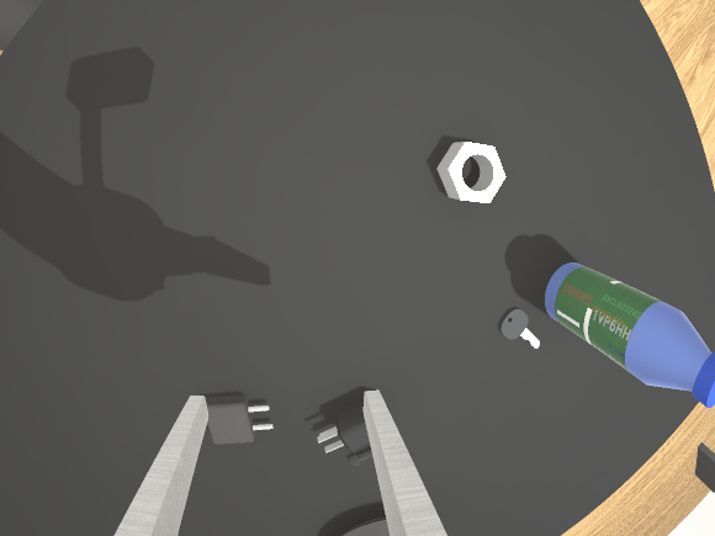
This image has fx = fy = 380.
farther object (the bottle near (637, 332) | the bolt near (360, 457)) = The bolt.
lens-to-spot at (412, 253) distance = 26.7 centimeters.
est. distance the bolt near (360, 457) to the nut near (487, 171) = 25.1 centimeters.
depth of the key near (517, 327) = 29.7 centimeters.
